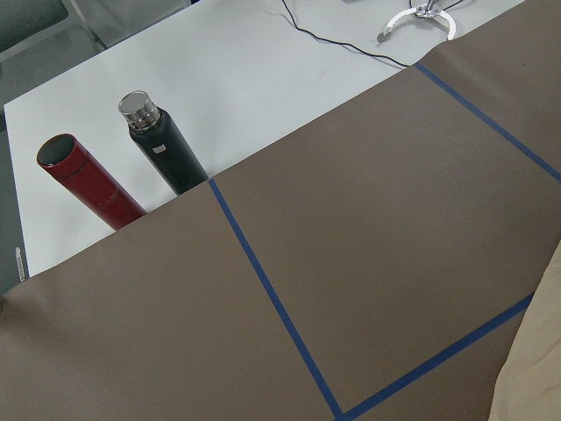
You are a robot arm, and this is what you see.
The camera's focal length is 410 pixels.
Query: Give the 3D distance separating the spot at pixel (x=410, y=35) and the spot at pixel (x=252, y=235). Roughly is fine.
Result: It comes to 605 millimetres.
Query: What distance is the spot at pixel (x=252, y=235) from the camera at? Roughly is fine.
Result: 592 millimetres or so.
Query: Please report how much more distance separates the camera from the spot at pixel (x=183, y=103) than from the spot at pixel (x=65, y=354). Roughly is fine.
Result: That's about 372 millimetres.
